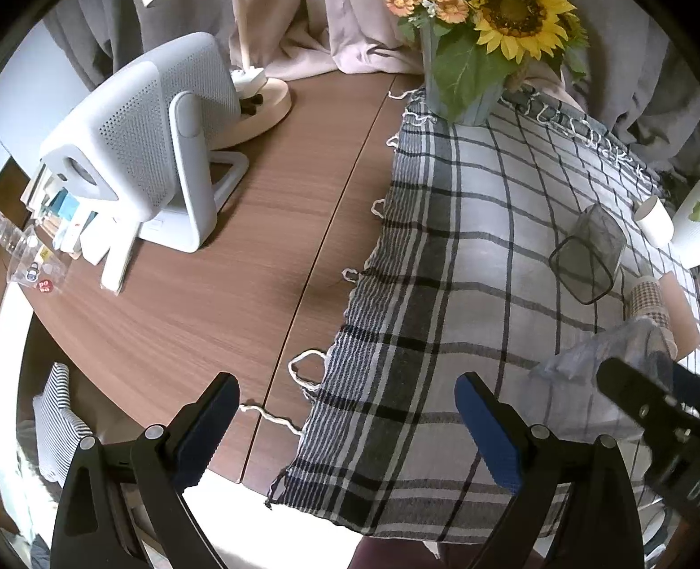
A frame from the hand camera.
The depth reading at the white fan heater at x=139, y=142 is 13 centimeters.
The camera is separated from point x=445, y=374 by 19 centimeters.
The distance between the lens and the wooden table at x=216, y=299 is 23 centimeters.
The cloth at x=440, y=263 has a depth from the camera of 23 centimeters.
